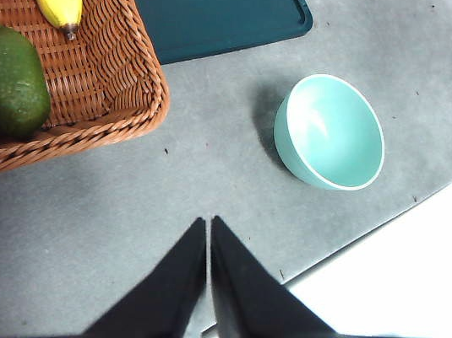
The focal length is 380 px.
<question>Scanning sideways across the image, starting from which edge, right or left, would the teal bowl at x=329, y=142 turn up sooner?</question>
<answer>Right</answer>
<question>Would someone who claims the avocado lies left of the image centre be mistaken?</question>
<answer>No</answer>
